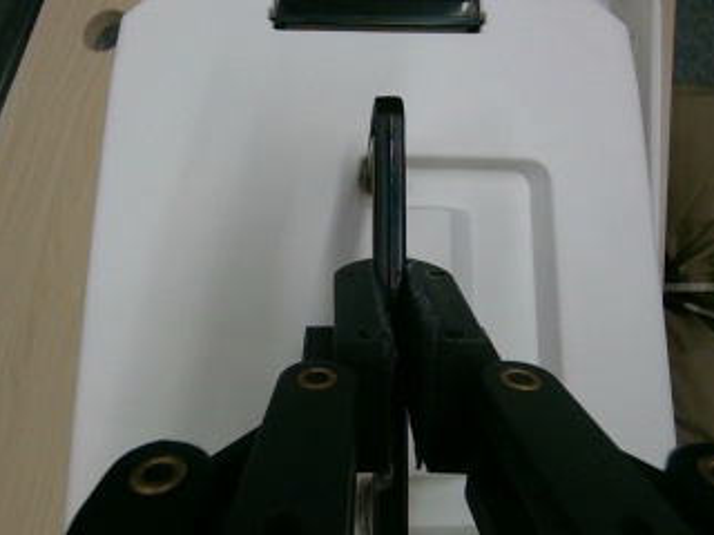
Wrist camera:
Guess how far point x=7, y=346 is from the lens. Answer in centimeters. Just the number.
41.0
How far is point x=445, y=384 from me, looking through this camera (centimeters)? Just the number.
7.7
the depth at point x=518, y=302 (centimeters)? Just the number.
15.8
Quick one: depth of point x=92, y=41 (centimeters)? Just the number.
48.9
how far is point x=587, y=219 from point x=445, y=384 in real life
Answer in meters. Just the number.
0.108
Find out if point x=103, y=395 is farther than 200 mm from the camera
No.
